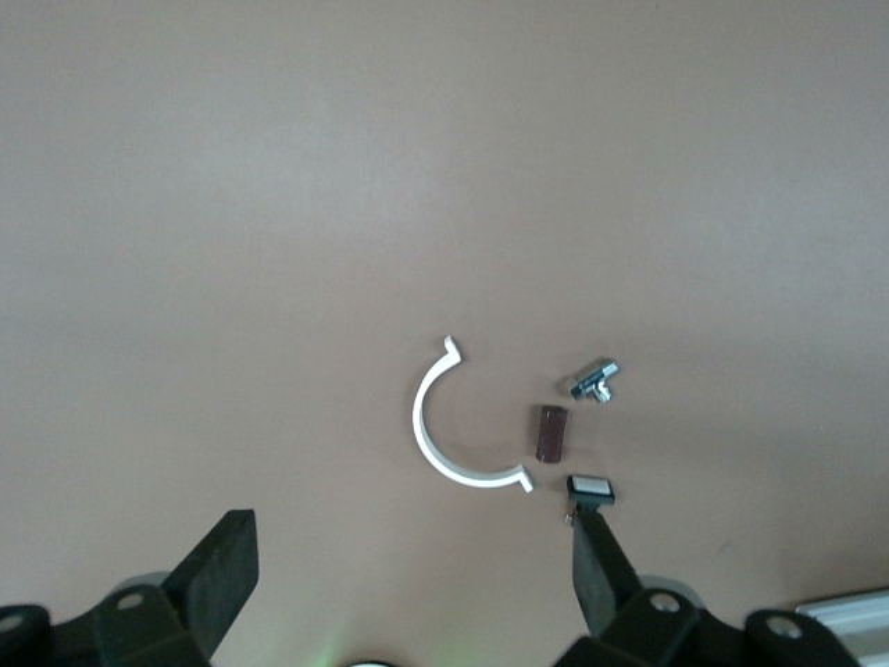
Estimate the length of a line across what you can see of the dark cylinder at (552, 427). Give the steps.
Physical size: about 6.4 cm
Edge pixels: (548, 461), (555, 406)
Size in pixels = sqrt((555 - 548)^2 + (461 - 406)^2) = 55 px
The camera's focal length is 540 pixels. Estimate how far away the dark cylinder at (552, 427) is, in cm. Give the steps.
Depth = focal length * physical size / size in pixels = 540 * 6.4 / 55 = 62.8 cm
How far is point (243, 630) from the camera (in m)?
0.710
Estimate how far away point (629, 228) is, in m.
0.581
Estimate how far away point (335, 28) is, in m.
0.567
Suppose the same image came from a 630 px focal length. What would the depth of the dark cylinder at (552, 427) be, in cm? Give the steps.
Depth = focal length * physical size / size in pixels = 630 * 6.4 / 55 = 73.3 cm
